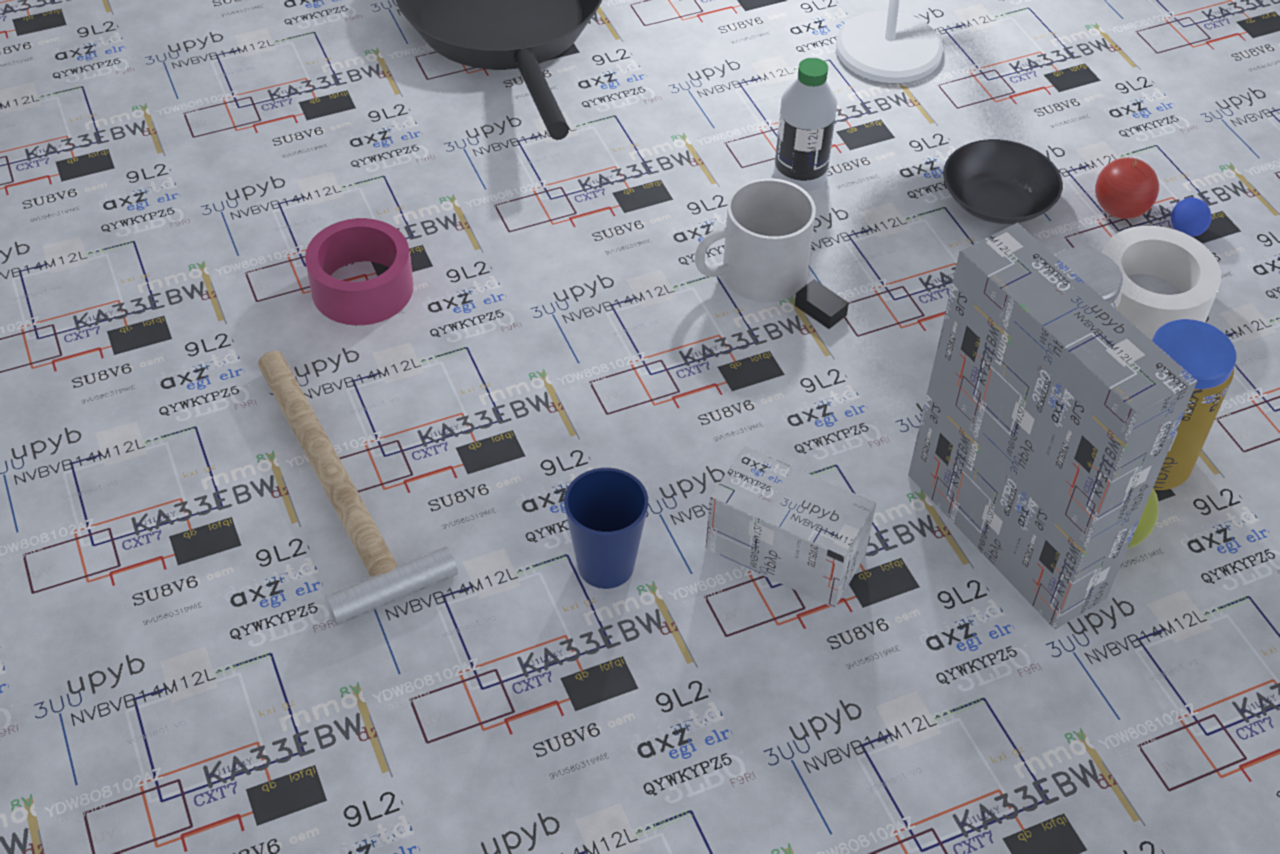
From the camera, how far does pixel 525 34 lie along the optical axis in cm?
191.2

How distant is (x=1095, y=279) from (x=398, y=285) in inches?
25.49

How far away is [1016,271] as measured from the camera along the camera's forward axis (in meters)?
1.286

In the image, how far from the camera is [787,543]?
139.3cm

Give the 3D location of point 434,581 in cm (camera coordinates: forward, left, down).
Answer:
(141.8, 17.4, 13.1)

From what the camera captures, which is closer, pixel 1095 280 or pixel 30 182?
pixel 1095 280

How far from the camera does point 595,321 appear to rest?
1.633 m

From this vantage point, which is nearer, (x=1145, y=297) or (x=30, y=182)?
(x=1145, y=297)

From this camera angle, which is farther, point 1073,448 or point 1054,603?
point 1054,603

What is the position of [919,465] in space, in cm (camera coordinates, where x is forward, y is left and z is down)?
(149.2, -24.9, 3.4)

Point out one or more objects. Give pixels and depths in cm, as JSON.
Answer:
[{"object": "block", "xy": [821, 304], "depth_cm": 162.8}]

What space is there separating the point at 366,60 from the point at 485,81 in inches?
5.50

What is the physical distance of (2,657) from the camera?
4.521 ft

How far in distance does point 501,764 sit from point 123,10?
3.540 ft

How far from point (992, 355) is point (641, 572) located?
35.3 cm

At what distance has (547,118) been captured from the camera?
1.719 metres

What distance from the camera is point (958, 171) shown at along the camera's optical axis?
1.758 meters

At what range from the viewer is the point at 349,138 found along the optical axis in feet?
5.898
